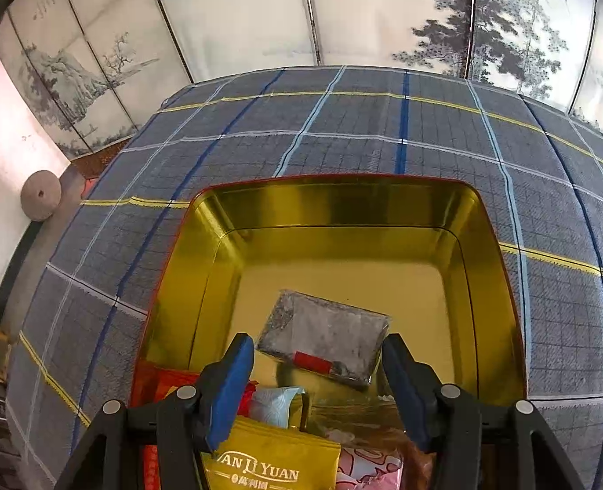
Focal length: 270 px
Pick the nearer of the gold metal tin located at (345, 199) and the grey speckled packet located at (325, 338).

grey speckled packet

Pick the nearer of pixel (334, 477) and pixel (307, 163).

pixel (334, 477)

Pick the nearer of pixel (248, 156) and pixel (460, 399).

pixel (460, 399)

